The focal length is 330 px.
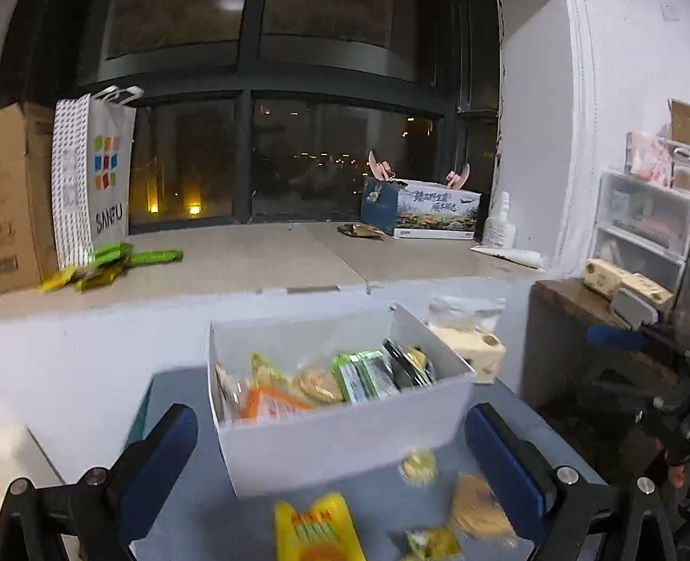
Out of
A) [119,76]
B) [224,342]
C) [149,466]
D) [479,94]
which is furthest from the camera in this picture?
[479,94]

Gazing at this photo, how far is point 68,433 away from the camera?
0.43m

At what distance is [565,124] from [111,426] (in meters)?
1.25

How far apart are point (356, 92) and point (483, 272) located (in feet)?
2.25

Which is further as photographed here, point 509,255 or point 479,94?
point 479,94

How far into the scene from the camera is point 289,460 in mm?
276

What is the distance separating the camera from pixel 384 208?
0.92 metres

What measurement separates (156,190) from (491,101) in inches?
44.61

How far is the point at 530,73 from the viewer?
2.261ft

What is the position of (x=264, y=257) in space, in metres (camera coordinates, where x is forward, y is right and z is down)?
(0.651, -0.164, -0.048)

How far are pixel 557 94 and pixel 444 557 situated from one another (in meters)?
0.99

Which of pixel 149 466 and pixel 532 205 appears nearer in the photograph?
pixel 149 466

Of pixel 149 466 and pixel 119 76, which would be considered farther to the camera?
pixel 119 76

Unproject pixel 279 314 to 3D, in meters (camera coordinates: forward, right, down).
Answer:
(0.514, -0.105, 0.055)

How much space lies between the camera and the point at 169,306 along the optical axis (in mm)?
443

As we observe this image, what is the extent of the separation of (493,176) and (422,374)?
2.662 ft

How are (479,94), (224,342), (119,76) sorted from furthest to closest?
(479,94), (119,76), (224,342)

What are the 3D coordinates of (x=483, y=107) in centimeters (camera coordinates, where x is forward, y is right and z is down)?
(96.4, 49.0, -62.4)

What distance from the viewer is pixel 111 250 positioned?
1.676 ft

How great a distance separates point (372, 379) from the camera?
405 mm

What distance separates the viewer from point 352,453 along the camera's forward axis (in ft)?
1.00

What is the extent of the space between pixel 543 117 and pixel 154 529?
1.14 metres

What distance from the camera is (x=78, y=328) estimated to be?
390 millimetres
